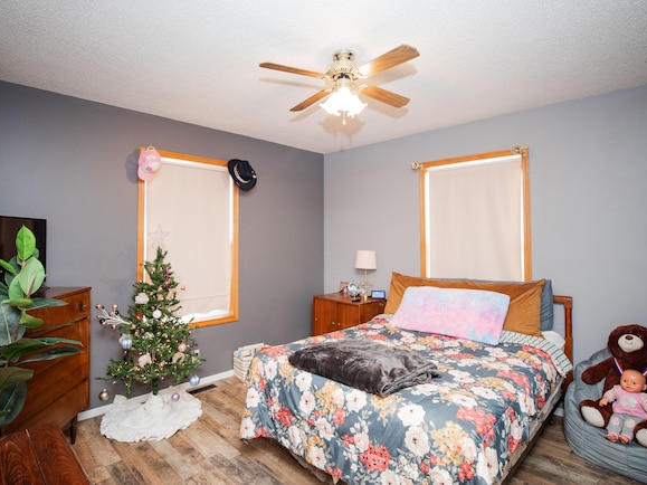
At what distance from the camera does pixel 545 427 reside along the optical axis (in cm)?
289

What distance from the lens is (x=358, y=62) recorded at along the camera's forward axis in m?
2.41

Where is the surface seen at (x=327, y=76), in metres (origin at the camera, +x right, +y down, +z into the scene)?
(0.02, -0.99, 2.17)

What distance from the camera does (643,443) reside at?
2259mm

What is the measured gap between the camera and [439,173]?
3.91m

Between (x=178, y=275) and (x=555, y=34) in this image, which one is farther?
(x=178, y=275)

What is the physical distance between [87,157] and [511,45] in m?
3.28

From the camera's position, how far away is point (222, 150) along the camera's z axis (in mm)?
3905

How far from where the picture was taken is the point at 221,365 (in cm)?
385

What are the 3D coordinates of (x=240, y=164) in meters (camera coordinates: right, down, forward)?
(-0.90, -0.84, 3.89)

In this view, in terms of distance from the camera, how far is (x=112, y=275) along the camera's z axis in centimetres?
316

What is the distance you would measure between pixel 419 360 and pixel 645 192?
224cm

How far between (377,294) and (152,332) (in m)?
2.43

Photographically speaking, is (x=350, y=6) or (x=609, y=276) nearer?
(x=350, y=6)

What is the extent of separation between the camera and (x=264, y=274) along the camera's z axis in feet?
14.1

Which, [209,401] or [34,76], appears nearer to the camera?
[34,76]

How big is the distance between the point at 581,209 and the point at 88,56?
3.86 metres

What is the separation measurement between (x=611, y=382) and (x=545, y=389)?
0.58m

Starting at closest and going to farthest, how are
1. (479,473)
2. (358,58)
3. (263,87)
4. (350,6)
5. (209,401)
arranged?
1. (479,473)
2. (350,6)
3. (358,58)
4. (263,87)
5. (209,401)

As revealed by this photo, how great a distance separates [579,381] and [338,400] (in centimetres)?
202

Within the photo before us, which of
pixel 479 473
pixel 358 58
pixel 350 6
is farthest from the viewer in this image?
pixel 358 58

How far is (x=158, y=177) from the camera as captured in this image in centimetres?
345

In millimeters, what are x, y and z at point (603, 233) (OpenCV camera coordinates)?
(2252, -76, 2979)
